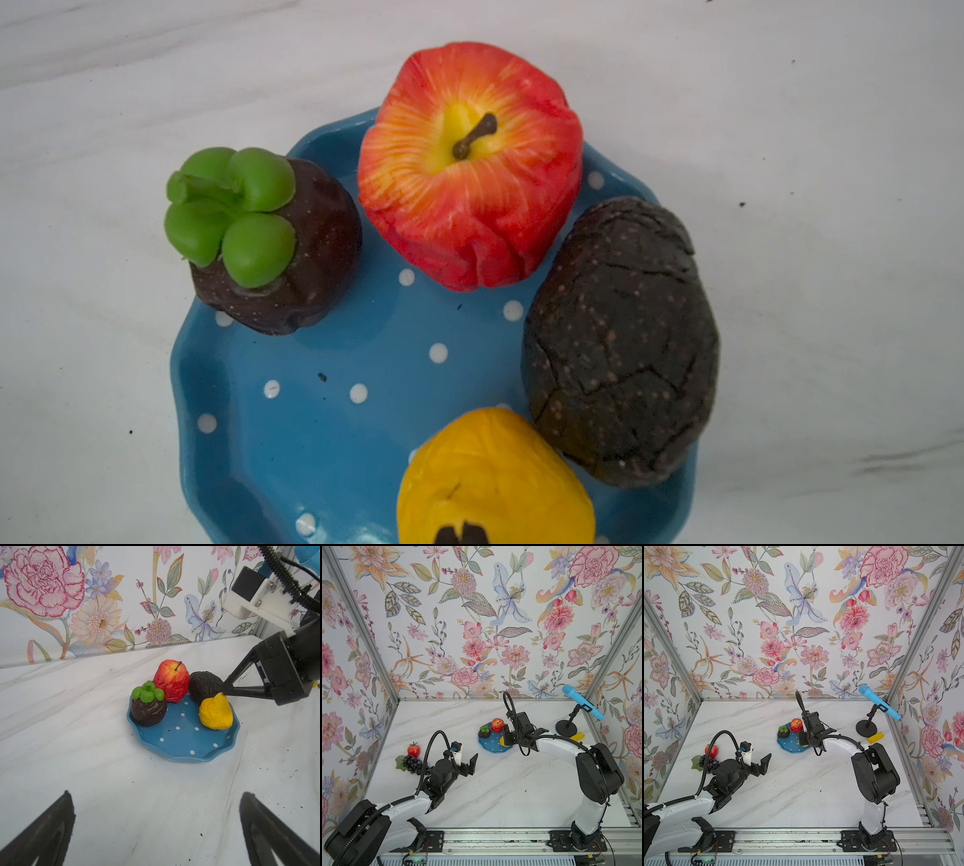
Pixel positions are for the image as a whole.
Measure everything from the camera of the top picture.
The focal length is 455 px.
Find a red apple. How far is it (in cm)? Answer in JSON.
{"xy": [469, 164], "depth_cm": 12.0}
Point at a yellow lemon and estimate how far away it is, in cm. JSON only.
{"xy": [521, 482], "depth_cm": 11.4}
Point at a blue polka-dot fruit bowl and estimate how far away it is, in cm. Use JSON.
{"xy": [275, 476], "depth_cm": 17.7}
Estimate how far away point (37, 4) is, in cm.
27.3
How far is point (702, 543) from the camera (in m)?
0.16
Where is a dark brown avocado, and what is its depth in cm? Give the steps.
Pixel: (622, 340)
Endpoints: (524, 330), (718, 352)
Size in the image = sqrt((718 - 524)^2 + (352 - 330)^2) = 195 px
Actual size: about 5.0 cm
Distance = focal length * actual size / size in the image = 455 * 5.0 / 195 = 11.7 cm
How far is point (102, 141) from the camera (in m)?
0.24
